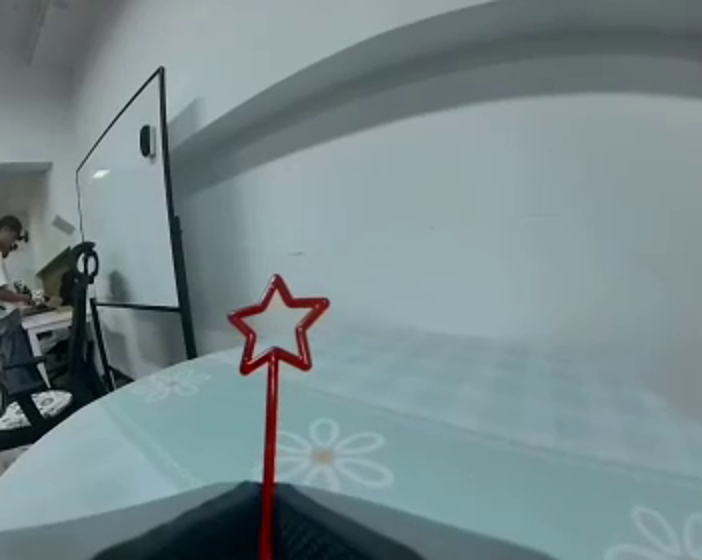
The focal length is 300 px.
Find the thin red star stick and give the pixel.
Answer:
[273, 395]

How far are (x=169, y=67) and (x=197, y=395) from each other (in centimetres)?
142.7

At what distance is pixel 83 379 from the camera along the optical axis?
2.962 ft

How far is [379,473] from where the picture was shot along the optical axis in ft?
0.924

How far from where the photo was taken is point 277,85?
826 millimetres

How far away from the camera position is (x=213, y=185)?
1.232 m

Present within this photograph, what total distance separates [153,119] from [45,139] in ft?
7.084

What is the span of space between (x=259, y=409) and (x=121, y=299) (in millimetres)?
1291

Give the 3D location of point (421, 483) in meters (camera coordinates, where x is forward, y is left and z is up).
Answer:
(0.268, -0.080, -0.198)

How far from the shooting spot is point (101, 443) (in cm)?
28.2

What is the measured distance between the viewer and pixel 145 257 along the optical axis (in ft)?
3.390

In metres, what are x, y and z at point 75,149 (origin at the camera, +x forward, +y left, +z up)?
(1.909, 2.302, 1.300)

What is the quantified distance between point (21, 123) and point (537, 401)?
3576 mm

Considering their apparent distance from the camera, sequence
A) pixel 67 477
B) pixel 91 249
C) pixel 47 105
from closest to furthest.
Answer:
1. pixel 67 477
2. pixel 91 249
3. pixel 47 105

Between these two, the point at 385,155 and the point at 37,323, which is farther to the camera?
the point at 37,323

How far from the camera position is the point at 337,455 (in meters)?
0.310

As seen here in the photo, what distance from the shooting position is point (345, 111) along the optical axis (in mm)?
905

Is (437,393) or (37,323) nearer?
(437,393)
